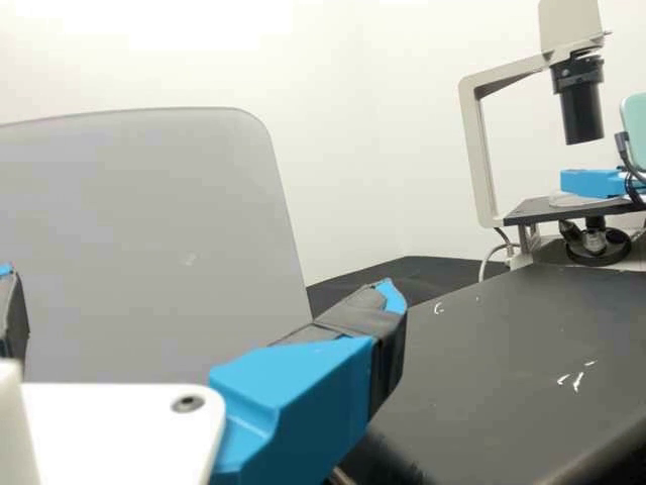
can see the black slab: Yes
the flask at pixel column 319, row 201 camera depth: Not in view
depth difference (pixel column 496, row 56 farther than pixel column 436, row 351): 67.7 centimetres
